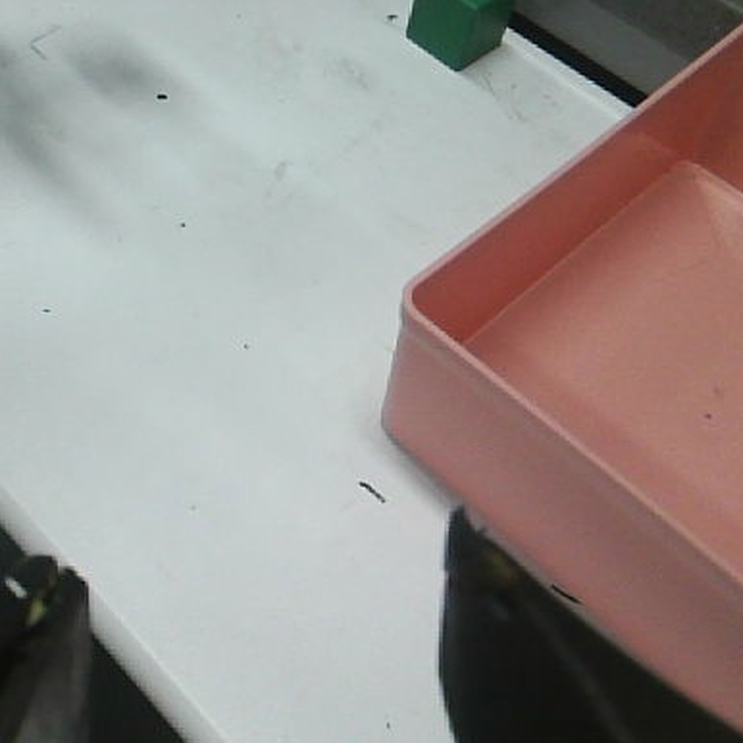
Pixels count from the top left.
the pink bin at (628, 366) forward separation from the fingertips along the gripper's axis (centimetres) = 37.6
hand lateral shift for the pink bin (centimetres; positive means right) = 20.0
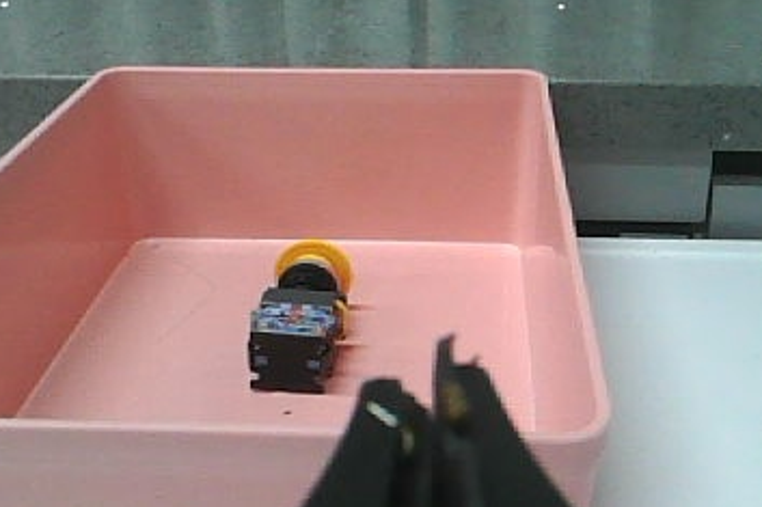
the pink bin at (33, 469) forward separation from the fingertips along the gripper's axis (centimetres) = 14.1
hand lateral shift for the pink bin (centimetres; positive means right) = -10.4
